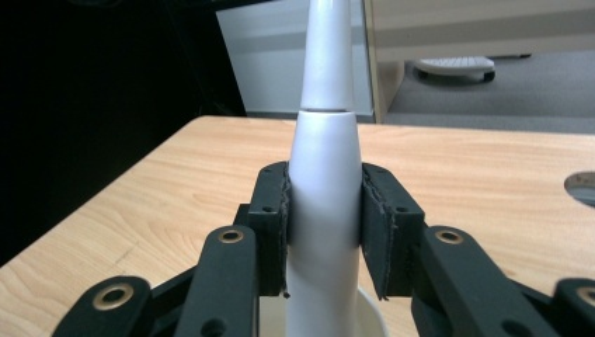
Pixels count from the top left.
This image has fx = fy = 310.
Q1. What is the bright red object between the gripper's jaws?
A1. The object between the jaws isn't red; it is a smooth white or pale grey tapered thing with a seam around it.

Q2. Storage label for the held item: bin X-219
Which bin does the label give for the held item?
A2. The label gives bin X-219.

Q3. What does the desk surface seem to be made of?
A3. Wood or wood-look laminate

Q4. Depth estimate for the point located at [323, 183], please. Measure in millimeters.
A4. Approximately 89 mm.

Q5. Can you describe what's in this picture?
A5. A black two-jaw gripper is holding a pale, upright, tapered object over a desk, with a dark area on the left and a grey floor in the background.

